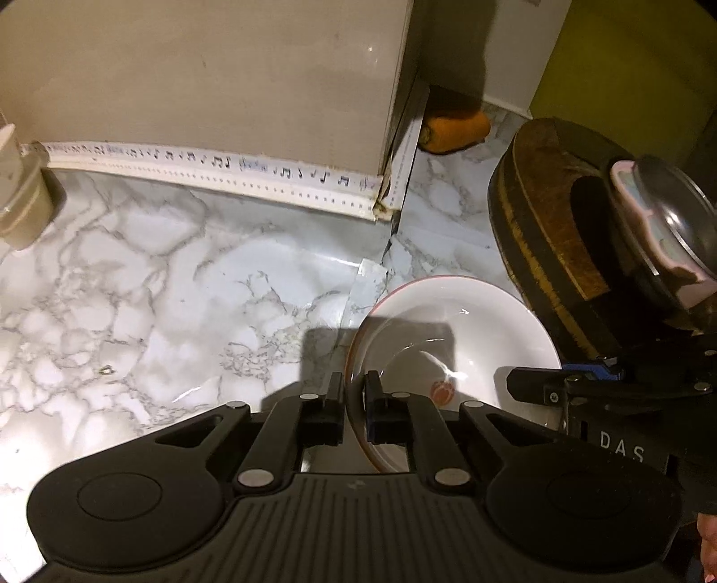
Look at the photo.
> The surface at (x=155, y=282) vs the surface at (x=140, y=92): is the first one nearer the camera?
No.
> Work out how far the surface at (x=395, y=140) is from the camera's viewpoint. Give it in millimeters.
259 mm.
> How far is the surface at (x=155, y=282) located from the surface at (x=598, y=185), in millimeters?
434 mm.
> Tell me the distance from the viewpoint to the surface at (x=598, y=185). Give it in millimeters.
272 mm.
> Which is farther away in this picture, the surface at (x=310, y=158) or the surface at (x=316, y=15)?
The surface at (x=310, y=158).
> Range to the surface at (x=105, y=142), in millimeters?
225 mm.
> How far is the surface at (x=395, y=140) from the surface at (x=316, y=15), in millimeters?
147 mm.
